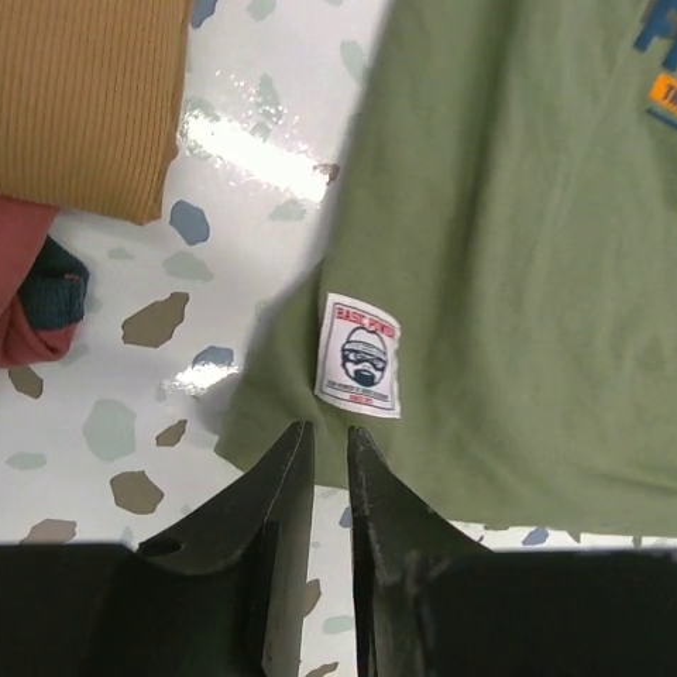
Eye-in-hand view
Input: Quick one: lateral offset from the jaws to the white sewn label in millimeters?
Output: 8mm right
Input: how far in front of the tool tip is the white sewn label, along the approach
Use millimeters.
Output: 66mm
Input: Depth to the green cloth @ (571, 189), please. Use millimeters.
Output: 244mm
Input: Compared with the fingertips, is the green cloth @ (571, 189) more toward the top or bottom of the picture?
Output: top
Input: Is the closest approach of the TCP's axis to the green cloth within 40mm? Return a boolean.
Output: false
